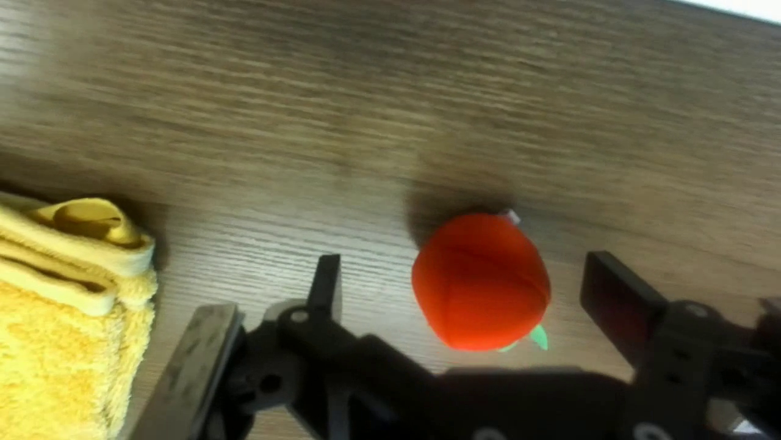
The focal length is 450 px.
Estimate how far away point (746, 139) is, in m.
0.16
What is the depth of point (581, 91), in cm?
14.6
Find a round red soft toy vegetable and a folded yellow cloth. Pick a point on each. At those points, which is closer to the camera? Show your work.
Round red soft toy vegetable: at (478, 288), depth ≈ 14.8 cm
Folded yellow cloth: at (55, 341), depth ≈ 19.1 cm
Compare the depths: 14.8 < 19.1
Answer: round red soft toy vegetable
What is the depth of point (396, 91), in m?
0.15
